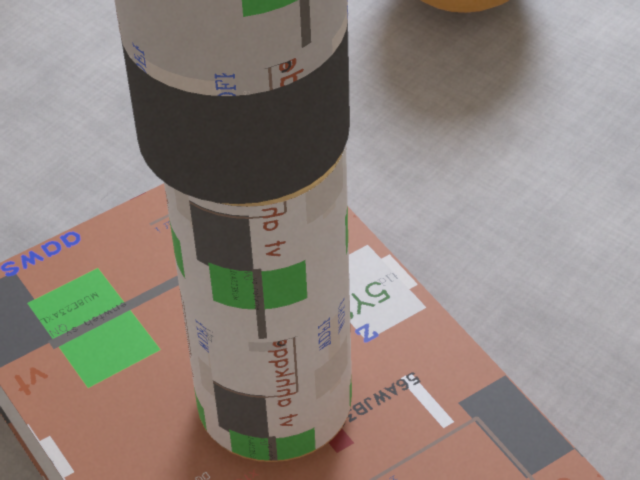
The spot at pixel (261, 419) is how far from the camera?
A: 0.333 m
B: 0.512 m
B
The can at (268, 316) is how far from the camera?
A: 0.842 m
B: 0.265 m
C: 0.473 m
C
The spot at pixel (358, 357) is how far from the camera?
A: 0.563 m
B: 0.965 m
A
The spot at pixel (386, 266) is how far from the camera?
A: 0.590 m
B: 0.408 m
A
The spot at pixel (157, 23) is how far from the camera?
A: 0.389 m
B: 0.253 m
A
